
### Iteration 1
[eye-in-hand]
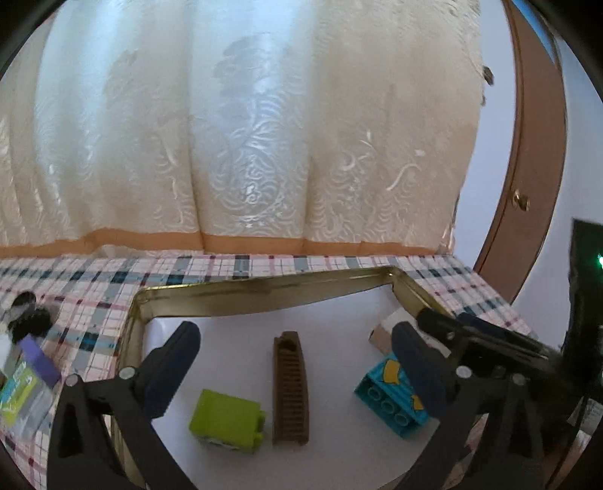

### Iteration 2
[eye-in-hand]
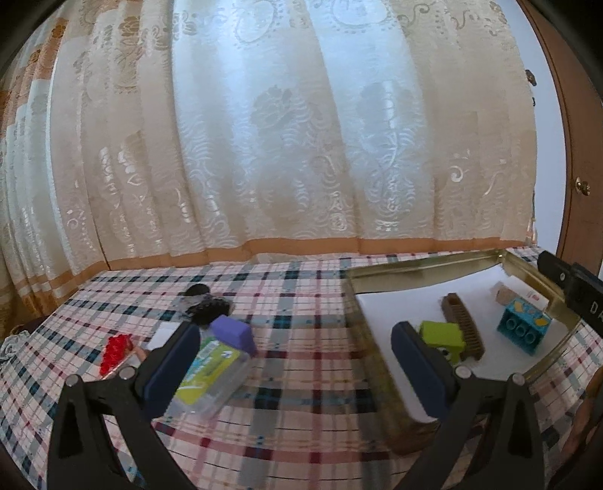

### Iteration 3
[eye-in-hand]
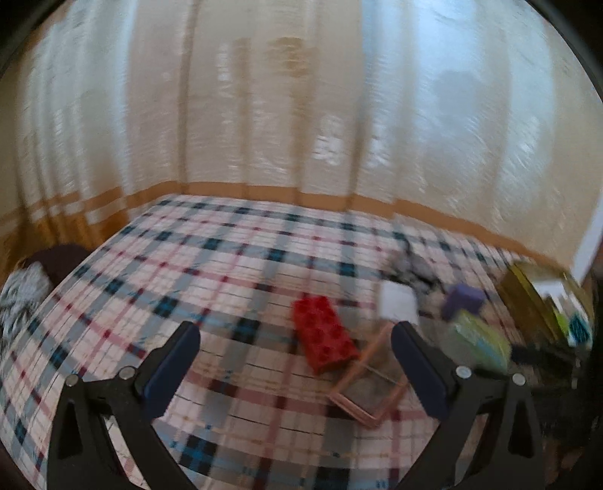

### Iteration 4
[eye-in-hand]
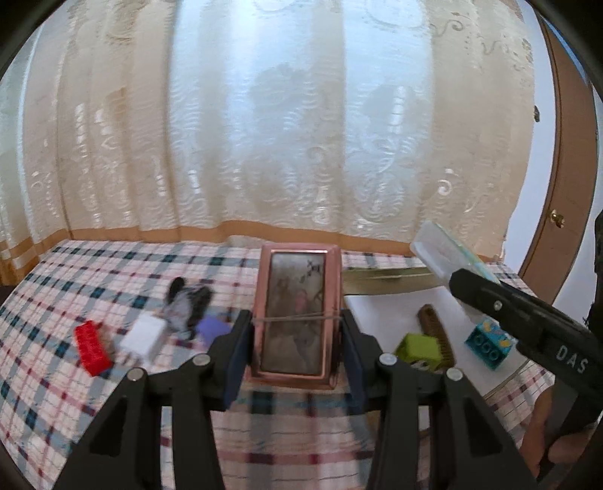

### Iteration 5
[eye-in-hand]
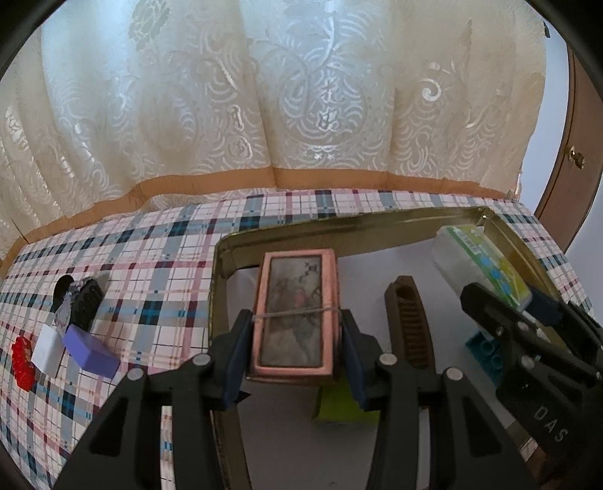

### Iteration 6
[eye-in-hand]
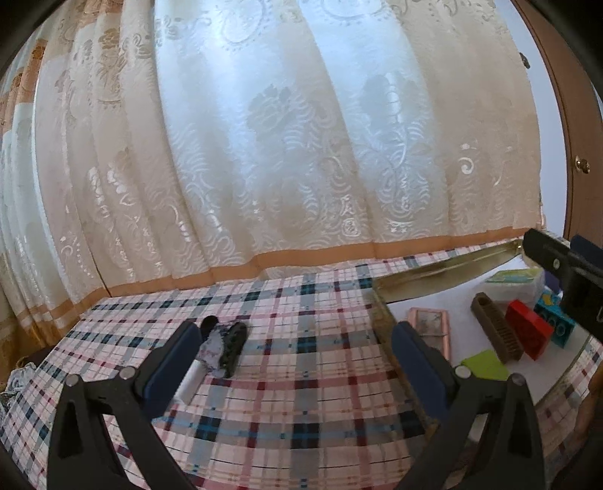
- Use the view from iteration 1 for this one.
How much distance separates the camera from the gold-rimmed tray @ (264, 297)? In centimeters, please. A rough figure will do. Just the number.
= 22
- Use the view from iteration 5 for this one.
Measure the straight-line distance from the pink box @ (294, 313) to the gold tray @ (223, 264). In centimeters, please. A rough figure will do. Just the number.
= 8
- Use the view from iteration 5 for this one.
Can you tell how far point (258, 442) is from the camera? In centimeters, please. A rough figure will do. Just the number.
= 10
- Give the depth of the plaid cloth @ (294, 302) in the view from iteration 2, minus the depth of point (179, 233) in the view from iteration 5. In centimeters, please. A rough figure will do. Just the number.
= 6
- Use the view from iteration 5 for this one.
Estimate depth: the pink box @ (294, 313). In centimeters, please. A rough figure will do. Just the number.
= 11
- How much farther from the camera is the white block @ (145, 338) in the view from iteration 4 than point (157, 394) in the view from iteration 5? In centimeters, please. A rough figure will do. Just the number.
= 12
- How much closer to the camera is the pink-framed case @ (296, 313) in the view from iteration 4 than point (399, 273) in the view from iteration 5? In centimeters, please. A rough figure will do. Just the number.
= 8
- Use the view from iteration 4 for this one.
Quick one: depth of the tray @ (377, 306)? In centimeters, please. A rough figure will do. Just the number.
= 28
